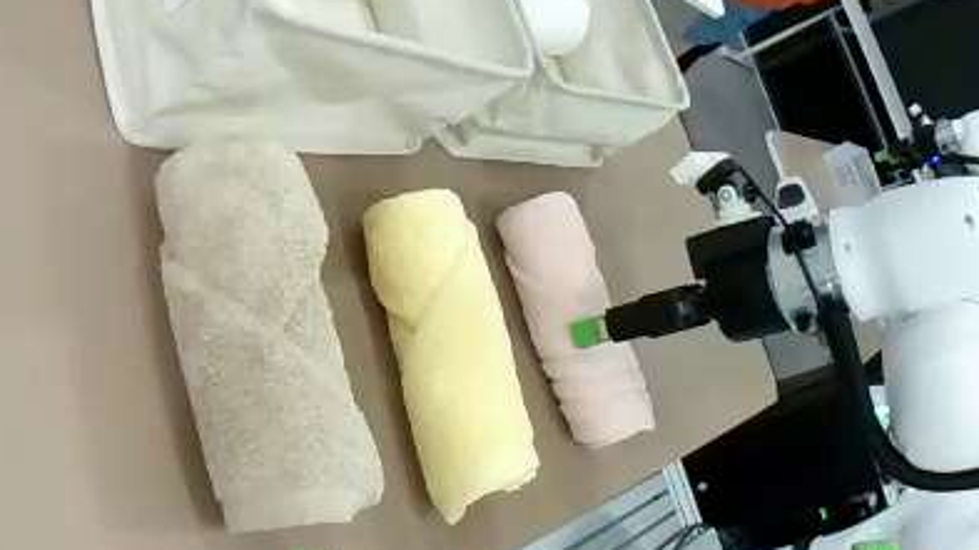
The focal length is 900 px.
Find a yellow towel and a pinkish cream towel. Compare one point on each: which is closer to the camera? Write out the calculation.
Yellow towel: pixel (424, 257), depth ≈ 58.6 cm
Pinkish cream towel: pixel (596, 382), depth ≈ 74.7 cm
Compare the depths: 58.6 < 74.7
Answer: yellow towel
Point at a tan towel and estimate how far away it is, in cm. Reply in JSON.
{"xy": [287, 441], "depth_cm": 42.2}
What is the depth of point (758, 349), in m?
1.201
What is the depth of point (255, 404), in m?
0.423
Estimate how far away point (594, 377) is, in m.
0.746
